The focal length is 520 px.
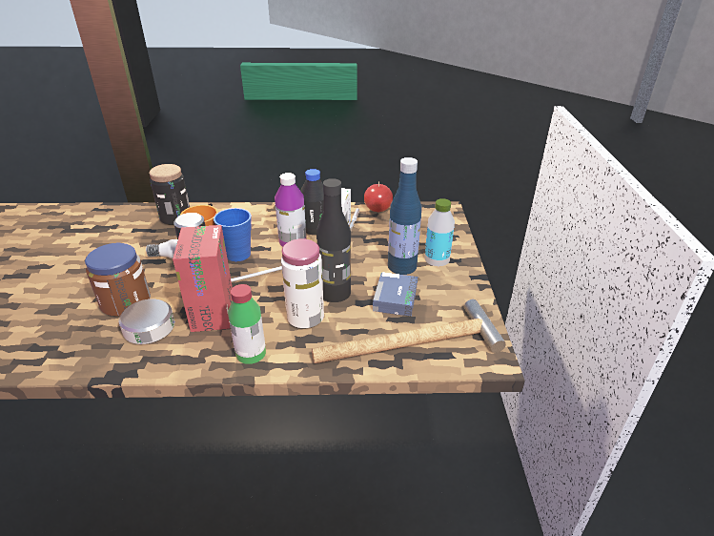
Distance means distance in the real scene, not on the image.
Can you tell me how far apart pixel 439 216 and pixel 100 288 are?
0.622m

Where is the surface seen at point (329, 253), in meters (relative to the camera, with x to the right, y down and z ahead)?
(-0.048, -0.026, 0.901)

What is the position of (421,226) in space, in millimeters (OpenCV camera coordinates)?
(149, -95, 1184)

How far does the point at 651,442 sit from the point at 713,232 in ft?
4.508

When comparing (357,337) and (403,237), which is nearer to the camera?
(357,337)

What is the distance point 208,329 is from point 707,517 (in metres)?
1.292

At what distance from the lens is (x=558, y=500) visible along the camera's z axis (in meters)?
1.154

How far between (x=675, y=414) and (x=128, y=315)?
1521 mm

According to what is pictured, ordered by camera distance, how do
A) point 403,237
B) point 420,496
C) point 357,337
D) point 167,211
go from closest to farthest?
point 357,337 < point 403,237 < point 167,211 < point 420,496

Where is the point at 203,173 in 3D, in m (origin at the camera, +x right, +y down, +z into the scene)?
(-0.831, -0.515, 2.821)

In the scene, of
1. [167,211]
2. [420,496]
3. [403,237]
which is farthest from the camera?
[420,496]

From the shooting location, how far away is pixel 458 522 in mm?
1269

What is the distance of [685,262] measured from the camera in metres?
0.704

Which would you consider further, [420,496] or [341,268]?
[420,496]

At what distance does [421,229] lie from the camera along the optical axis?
117.4 cm

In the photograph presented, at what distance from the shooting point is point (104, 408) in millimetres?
1548

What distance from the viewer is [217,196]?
2604 mm

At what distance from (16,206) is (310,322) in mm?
849

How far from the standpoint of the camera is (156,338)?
874 millimetres

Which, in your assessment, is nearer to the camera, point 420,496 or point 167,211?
point 167,211

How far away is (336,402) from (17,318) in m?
0.890

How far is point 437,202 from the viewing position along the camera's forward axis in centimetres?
100.0

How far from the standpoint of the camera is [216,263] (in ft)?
2.707
